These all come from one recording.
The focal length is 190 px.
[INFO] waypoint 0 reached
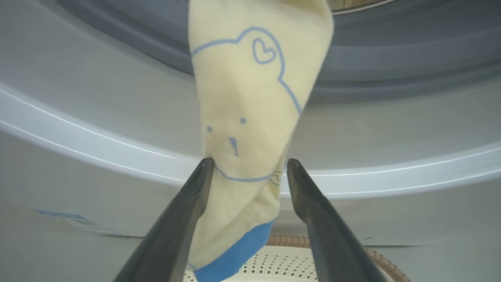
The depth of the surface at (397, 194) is 13.9 cm.
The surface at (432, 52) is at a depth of 8.3 cm.
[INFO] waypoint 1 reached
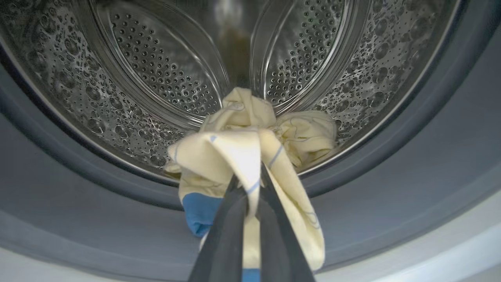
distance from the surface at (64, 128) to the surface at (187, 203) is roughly 10.7 cm
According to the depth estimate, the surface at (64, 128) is 13.6 cm from the camera.
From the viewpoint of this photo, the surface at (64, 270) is 9.9 cm away.
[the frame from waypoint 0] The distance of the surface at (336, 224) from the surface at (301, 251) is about 18.8 cm.
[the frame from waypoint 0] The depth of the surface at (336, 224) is 6.4 cm.
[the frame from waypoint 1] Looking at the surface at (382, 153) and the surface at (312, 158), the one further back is the surface at (312, 158).
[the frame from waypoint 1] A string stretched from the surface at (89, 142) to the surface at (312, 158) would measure 21.6 cm.
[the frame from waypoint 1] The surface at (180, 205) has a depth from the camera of 16.9 cm.
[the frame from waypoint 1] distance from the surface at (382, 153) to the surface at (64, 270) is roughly 23.4 cm
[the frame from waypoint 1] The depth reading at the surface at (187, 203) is 16.0 cm.
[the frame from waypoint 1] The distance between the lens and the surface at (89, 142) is 15.2 cm.
